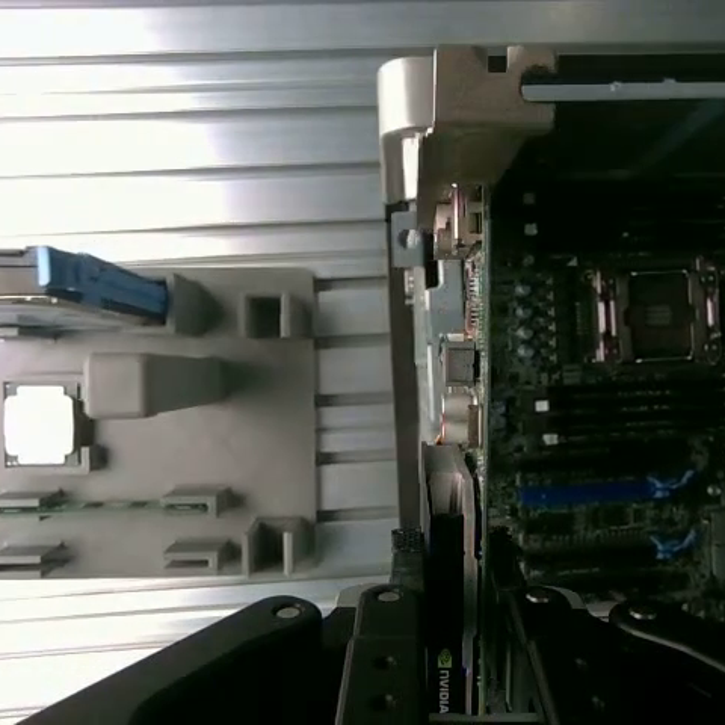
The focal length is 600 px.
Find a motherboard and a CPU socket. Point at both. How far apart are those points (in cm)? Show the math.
Motherboard: at (674, 431), depth: about 40.2 cm
CPU socket: at (657, 310), depth: about 40.1 cm
Gap in the image plane: about 8.3 cm
Depth gap = 40.2 - 40.1 = 0.1 cm
Distance = sqrt(gap in the image plane^2 + depth gap^2) = sqrt(8.3^2 + 0.1^2) = 8.3 cm
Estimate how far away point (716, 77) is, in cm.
25.2
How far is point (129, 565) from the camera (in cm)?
39.8
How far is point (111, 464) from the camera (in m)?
0.398
